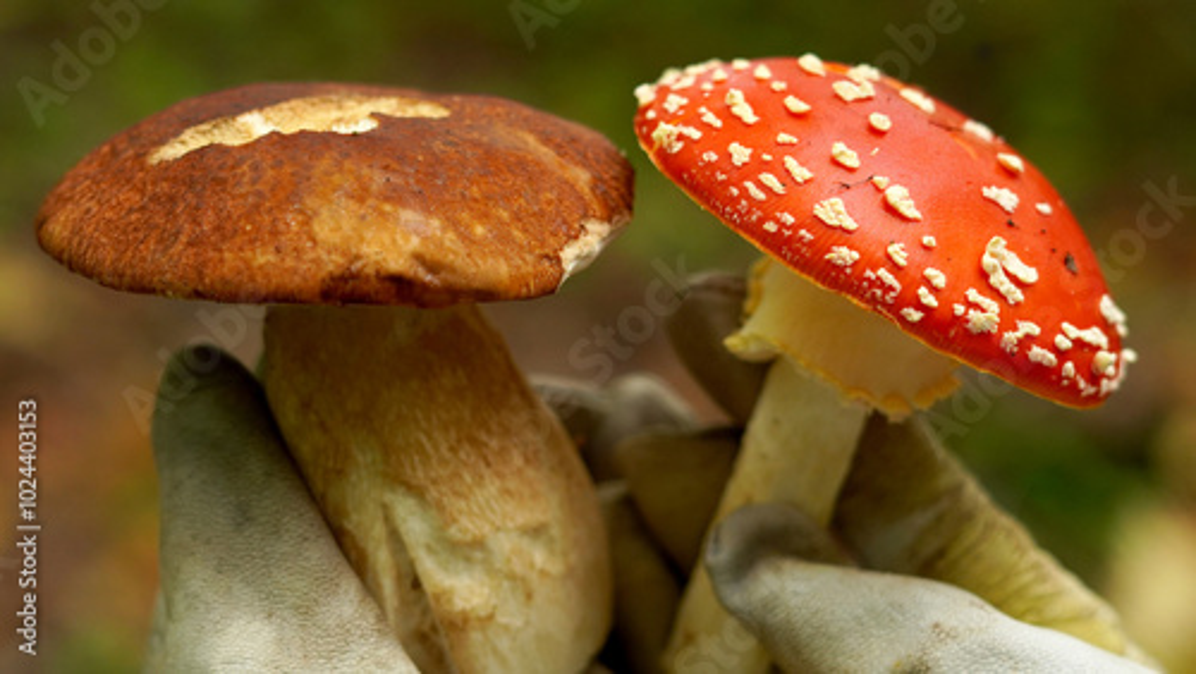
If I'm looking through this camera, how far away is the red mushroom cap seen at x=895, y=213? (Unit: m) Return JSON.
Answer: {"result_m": 0.272}
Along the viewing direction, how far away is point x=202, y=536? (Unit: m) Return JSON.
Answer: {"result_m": 0.288}
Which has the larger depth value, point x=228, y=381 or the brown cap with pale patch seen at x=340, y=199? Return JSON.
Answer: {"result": "point x=228, y=381"}
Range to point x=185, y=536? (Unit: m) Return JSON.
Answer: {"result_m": 0.288}
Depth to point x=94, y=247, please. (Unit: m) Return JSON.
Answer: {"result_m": 0.264}
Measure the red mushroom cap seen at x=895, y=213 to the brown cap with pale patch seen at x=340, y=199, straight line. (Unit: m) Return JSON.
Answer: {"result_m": 0.101}
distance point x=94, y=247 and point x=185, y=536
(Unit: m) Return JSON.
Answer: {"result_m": 0.061}
